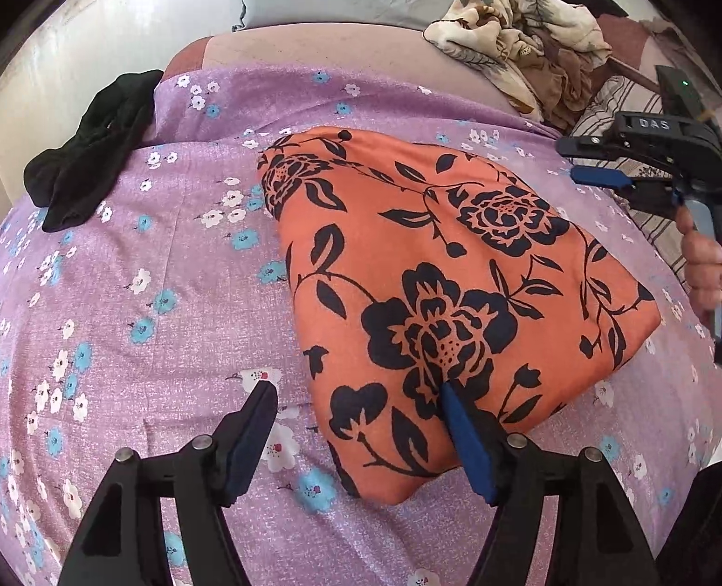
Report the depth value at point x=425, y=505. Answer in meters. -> It's 0.109 meters away.
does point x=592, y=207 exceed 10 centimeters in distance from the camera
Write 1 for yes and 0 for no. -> 1
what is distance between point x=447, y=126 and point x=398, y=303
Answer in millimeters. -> About 412 millimeters.
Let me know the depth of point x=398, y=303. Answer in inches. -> About 4.6 inches from the camera.
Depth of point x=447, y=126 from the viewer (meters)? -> That's 0.394 meters.
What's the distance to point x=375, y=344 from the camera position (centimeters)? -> About 10.2 centimeters from the camera.
